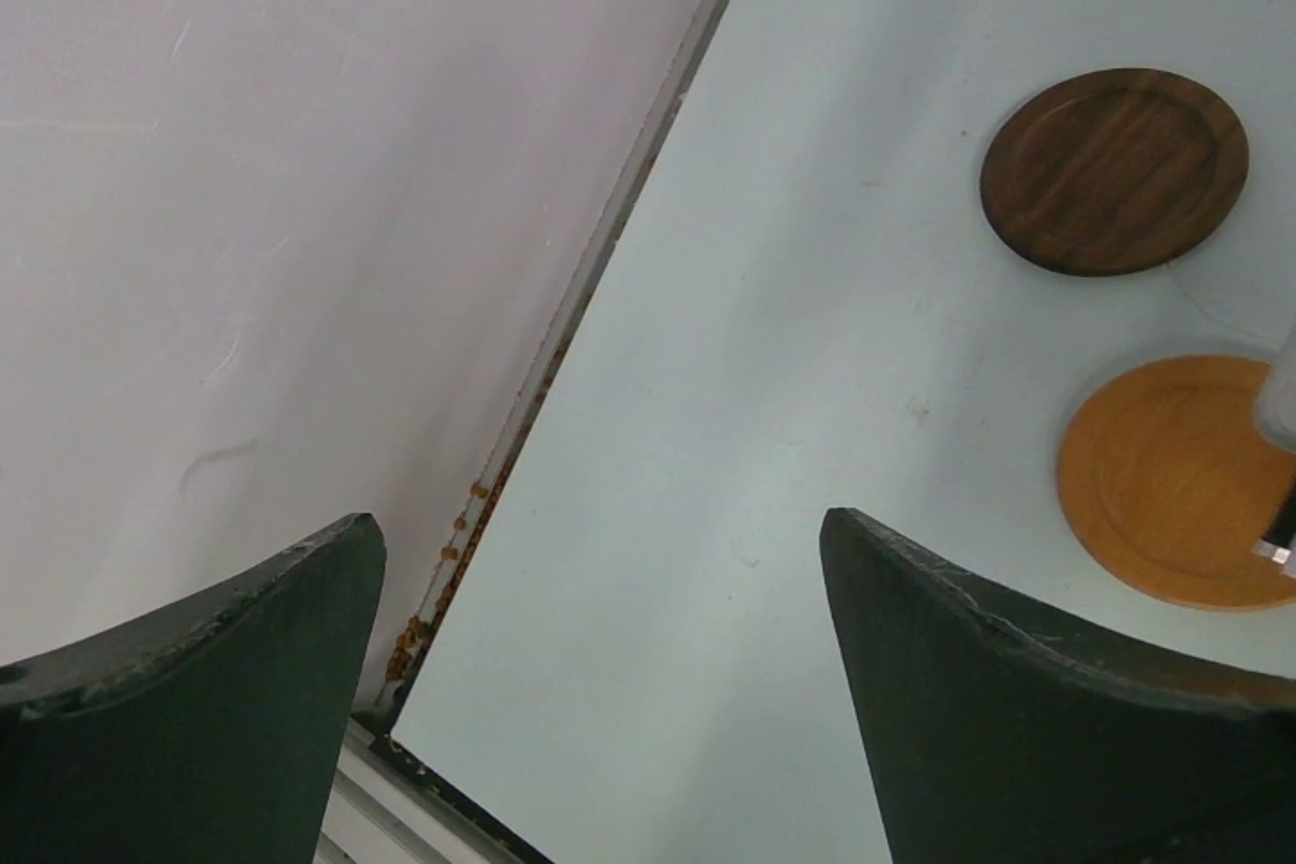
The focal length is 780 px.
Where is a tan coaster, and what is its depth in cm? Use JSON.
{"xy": [1176, 477], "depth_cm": 26.9}
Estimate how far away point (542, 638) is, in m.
0.360
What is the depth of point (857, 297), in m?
0.339
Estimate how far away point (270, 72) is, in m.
0.278
